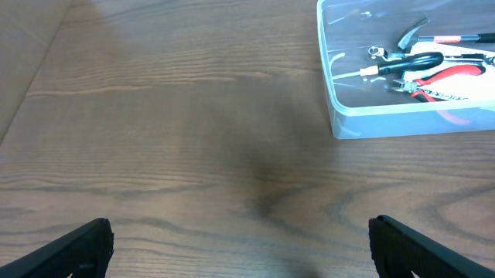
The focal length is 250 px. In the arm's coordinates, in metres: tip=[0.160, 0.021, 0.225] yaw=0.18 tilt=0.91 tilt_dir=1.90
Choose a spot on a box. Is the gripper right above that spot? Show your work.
Box: at (373, 111)
Going straight down, the gripper lands at: (282, 249)
Gap right in the picture ≈ 0.103 m
Gap up in the picture ≈ 0.125 m
Picture right, in the arm's axes = (cos(yaw), sin(yaw)) = (cos(0.18), sin(0.18)) = (0.984, 0.179)
Picture up, in the arm's axes = (-sin(yaw), cos(yaw)) = (-0.179, 0.984)
Move = gap right × picture right + gap up × picture up = 0.103 × (0.984, 0.179) + 0.125 × (-0.179, 0.984) = (0.079, 0.141) m
Target = tip + move = (0.160, 0.021) + (0.079, 0.141) = (0.239, 0.162) m
Length of the move = √(0.079² + 0.141²) = 0.162 m
Lined up (within 0.02 m)? 0.162 ≥ 0.02, so no
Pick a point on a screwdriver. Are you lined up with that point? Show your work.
Screwdriver: at (420, 62)
Going straight down, the gripper lands at: (282, 249)
Gap right in the picture ≈ 0.195 m
Gap up in the picture ≈ 0.226 m
Picture right, in the arm's axes = (cos(yaw), sin(yaw)) = (cos(0.18), sin(0.18)) = (0.984, 0.179)
Picture up, in the arm's axes = (-sin(yaw), cos(yaw)) = (-0.179, 0.984)
Move = gap right × picture right + gap up × picture up = 0.195 × (0.984, 0.179) + 0.226 × (-0.179, 0.984) = (0.151, 0.257) m
Target = tip + move = (0.160, 0.021) + (0.151, 0.257) = (0.311, 0.278) m
Length of the move = √(0.151² + 0.257²) = 0.298 m
Lined up (within 0.02 m)? 0.298 ≥ 0.02, so no
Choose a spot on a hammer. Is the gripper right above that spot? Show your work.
Hammer: at (410, 38)
Going straight down, the gripper lands at: (282, 249)
Gap right in the picture ≈ 0.195 m
Gap up in the picture ≈ 0.273 m
Picture right, in the arm's axes = (cos(yaw), sin(yaw)) = (cos(0.18), sin(0.18)) = (0.984, 0.179)
Picture up, in the arm's axes = (-sin(yaw), cos(yaw)) = (-0.179, 0.984)
Move = gap right × picture right + gap up × picture up = 0.195 × (0.984, 0.179) + 0.273 × (-0.179, 0.984) = (0.143, 0.304) m
Target = tip + move = (0.160, 0.021) + (0.143, 0.304) = (0.303, 0.325) m
Length of the move = √(0.143² + 0.304²) = 0.336 m
Lined up (within 0.02 m)? 0.336 ≥ 0.02, so no
